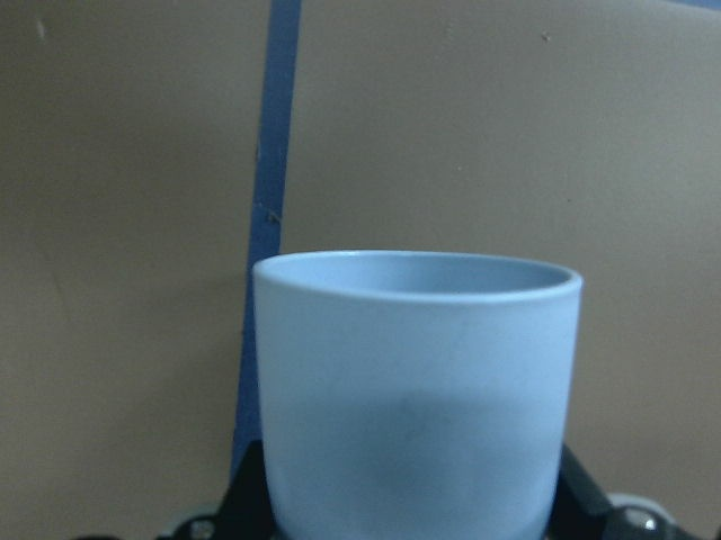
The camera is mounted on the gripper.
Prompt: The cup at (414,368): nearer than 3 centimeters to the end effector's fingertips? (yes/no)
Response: no

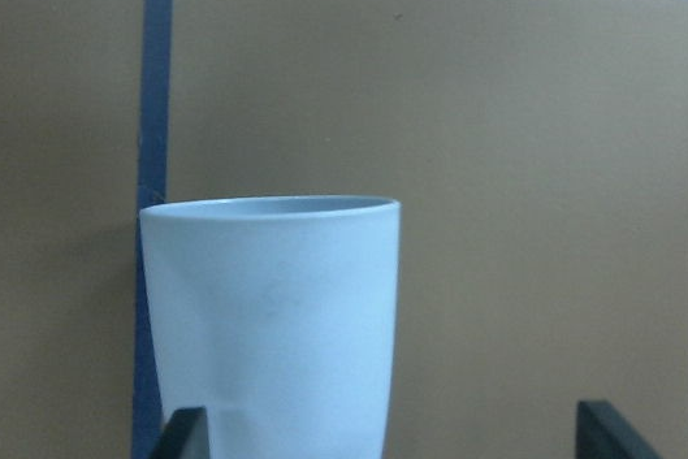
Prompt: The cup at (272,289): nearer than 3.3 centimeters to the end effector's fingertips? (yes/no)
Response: no

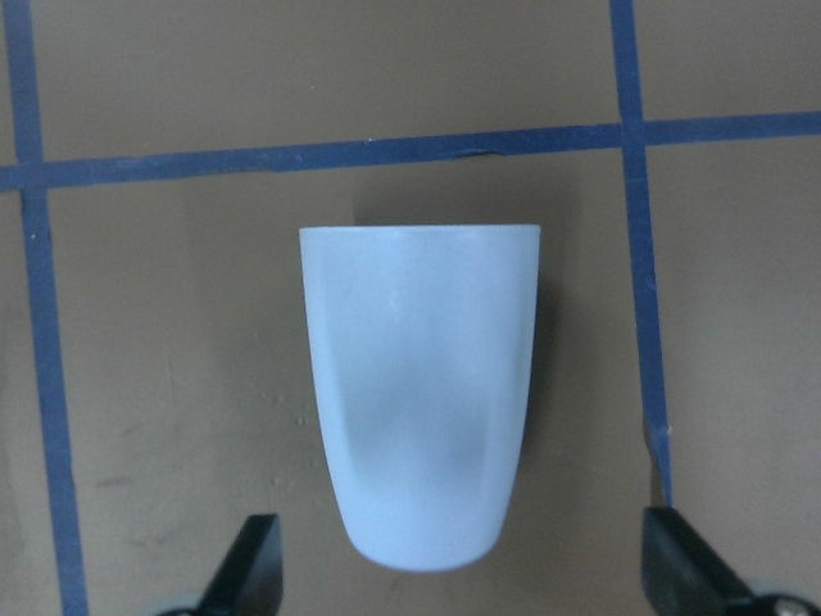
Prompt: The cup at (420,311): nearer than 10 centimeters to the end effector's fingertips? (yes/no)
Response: yes

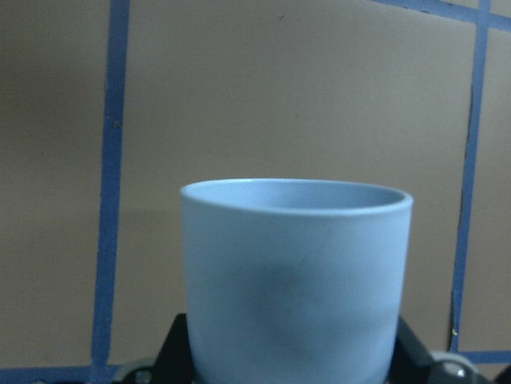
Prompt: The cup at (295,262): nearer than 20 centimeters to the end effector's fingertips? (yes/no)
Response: yes

